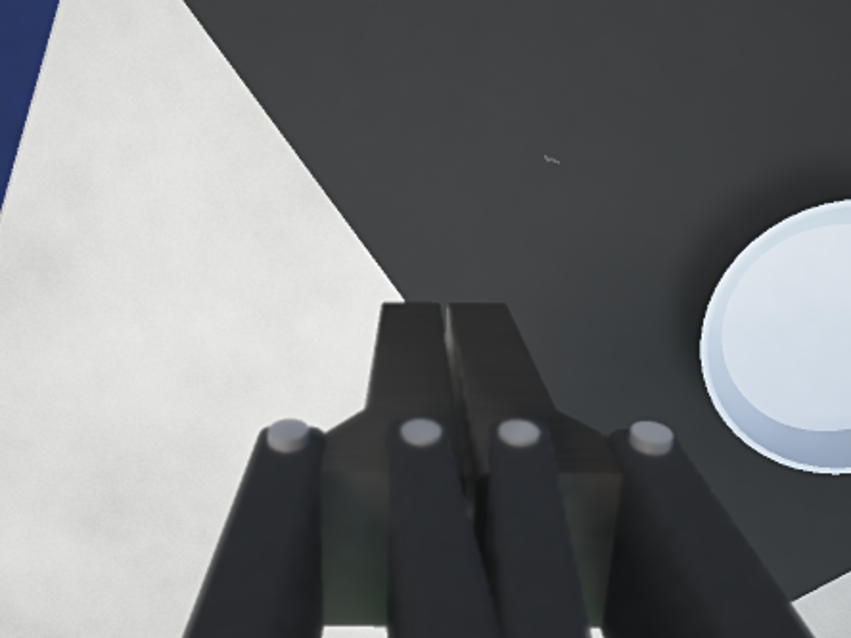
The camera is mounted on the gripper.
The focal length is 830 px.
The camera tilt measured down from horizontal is 73 deg.
